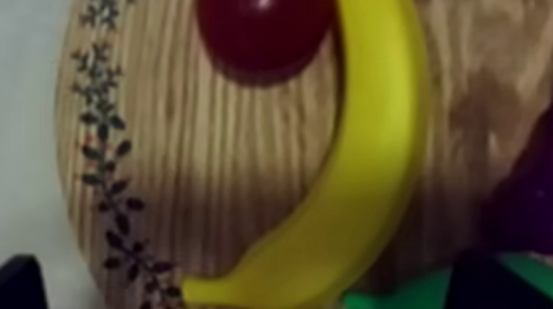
camera range gap the spot at [111, 272] over the spot at [370, 54]	4 centimetres
the spot at [133, 291] depth	27 centimetres
proximity winner the spot at [365, 165] vs the spot at [136, 244]	The spot at [365, 165]
the spot at [513, 62] depth estimate	25 centimetres
viewer distance to the spot at [189, 247]	27 centimetres
